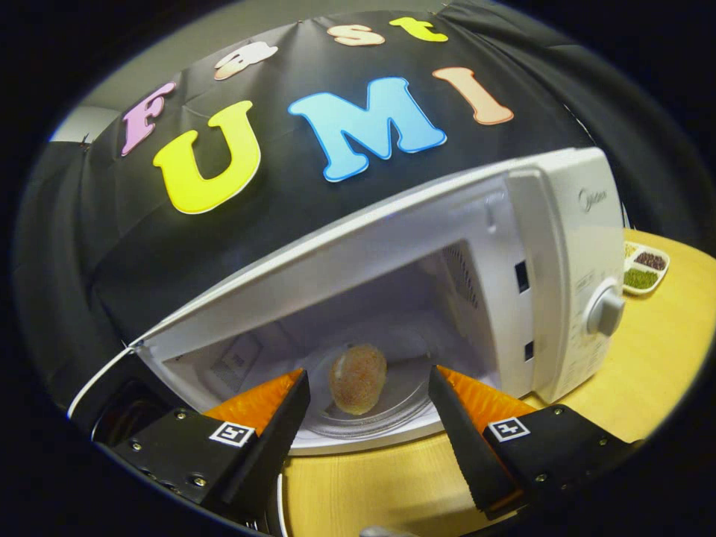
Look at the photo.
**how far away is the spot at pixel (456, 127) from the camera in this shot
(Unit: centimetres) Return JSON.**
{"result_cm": 46.8}

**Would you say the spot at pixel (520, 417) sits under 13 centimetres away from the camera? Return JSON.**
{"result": true}

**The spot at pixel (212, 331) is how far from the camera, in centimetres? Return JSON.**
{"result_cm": 12.0}

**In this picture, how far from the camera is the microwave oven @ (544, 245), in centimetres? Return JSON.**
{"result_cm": 10.6}

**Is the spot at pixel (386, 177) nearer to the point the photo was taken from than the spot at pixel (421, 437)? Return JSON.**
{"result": false}

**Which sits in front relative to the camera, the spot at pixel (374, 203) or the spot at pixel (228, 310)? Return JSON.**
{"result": "spot at pixel (228, 310)"}

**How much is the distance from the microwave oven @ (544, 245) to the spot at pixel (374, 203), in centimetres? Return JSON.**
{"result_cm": 43.6}

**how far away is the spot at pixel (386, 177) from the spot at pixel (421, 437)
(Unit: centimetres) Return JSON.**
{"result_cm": 53.9}

